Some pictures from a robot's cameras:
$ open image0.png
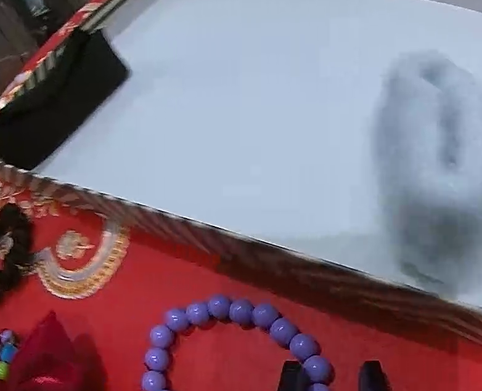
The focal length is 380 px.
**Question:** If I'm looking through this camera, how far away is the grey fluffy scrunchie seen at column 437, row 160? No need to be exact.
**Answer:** Approx. 0.10 m

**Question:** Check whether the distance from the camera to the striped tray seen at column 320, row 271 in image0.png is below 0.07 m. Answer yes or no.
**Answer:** No

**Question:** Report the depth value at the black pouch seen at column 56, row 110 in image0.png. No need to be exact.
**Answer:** Approx. 0.23 m

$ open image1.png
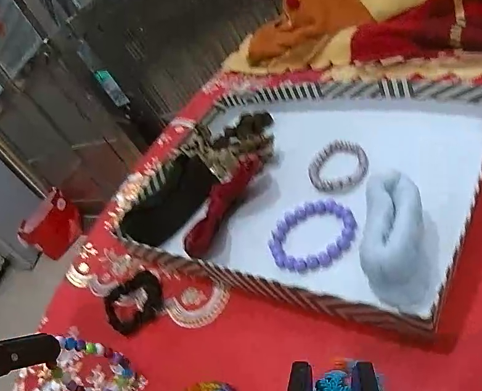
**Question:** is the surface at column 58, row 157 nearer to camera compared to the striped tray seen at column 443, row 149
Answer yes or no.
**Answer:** No

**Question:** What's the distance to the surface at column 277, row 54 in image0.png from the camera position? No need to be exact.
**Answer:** Approx. 0.22 m

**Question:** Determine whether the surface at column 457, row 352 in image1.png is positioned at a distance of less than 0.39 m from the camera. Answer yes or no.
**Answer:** Yes

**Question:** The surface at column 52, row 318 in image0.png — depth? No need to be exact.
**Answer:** Approx. 0.14 m

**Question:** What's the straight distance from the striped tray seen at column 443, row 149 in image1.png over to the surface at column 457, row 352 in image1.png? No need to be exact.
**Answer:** Approx. 0.18 m

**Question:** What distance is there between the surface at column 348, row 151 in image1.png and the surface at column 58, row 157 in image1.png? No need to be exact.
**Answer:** Approx. 1.99 m

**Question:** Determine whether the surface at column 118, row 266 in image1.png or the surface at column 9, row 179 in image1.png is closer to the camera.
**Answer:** The surface at column 118, row 266 in image1.png

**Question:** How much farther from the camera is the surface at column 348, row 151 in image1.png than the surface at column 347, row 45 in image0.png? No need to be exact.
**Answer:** 0.14 m

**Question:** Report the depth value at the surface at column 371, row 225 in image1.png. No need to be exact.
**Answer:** Approx. 0.22 m

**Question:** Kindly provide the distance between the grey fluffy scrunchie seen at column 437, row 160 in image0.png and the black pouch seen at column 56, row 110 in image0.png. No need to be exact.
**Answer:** Approx. 0.23 m

